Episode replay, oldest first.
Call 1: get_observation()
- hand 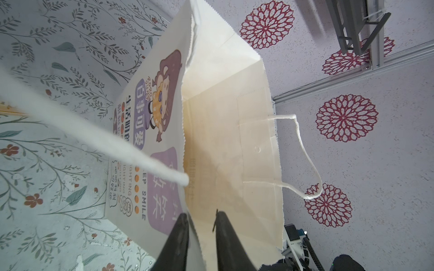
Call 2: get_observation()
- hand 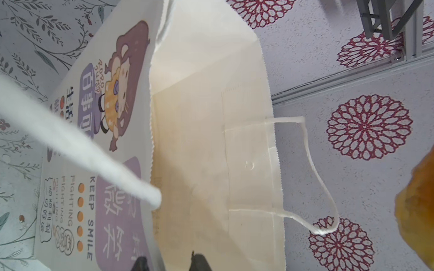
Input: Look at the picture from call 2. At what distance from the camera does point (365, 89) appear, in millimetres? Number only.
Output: 839
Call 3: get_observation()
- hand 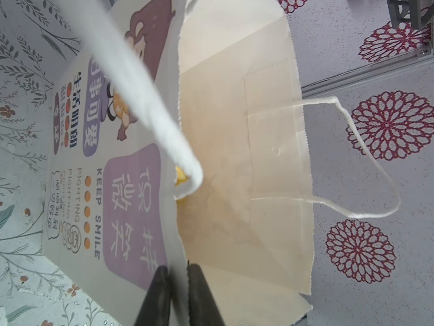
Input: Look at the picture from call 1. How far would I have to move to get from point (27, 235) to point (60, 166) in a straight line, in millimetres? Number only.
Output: 98
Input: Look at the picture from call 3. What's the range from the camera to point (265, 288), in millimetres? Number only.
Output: 179
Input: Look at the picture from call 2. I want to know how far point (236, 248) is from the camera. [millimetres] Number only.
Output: 200
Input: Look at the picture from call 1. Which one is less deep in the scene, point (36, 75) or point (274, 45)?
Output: point (36, 75)
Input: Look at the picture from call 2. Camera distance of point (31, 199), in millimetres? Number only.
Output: 244
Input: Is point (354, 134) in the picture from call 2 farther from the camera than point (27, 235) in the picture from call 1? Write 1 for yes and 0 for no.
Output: 1
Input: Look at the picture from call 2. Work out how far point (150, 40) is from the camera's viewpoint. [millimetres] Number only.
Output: 103
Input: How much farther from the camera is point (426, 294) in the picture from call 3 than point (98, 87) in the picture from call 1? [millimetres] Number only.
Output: 361
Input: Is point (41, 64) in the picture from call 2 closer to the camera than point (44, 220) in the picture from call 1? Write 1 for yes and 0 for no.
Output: 0
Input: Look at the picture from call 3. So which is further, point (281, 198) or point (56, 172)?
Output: point (56, 172)
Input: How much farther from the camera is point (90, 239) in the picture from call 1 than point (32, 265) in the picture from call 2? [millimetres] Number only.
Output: 35
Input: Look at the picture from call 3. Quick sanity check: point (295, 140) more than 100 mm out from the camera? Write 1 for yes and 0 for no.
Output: 1
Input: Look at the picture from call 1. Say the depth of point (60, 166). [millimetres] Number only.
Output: 261
